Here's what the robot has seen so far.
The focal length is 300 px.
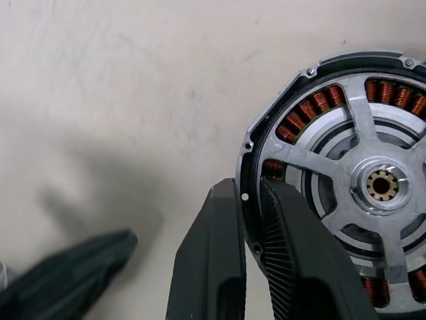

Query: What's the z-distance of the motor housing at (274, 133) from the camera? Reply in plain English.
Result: Maybe 9.8cm.
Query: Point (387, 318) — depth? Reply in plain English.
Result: 8.5cm, roughly.
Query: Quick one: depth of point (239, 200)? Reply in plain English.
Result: Approximately 7.9cm.
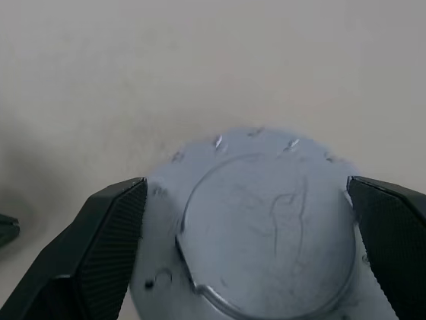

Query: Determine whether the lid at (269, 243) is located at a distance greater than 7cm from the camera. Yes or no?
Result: Yes.
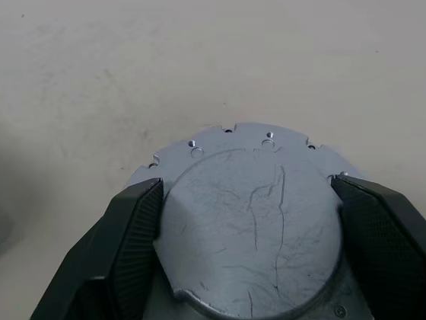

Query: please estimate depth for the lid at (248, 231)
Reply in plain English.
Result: Roughly 8.6cm from the viewpoint.
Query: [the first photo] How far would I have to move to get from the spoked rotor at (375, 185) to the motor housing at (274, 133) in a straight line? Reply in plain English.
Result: I get 3.4cm.
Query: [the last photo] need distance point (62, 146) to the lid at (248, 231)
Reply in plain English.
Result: 12.7cm
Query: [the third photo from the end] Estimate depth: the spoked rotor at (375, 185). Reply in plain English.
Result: Looks like 9.0cm.
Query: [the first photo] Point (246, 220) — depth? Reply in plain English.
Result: Roughly 9.9cm.
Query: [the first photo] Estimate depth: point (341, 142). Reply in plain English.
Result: Roughly 9.7cm.
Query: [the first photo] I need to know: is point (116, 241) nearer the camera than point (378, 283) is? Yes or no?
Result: No.
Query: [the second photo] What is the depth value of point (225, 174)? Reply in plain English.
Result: Approximately 10.1cm.
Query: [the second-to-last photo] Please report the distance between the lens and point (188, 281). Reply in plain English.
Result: Maybe 8.3cm.
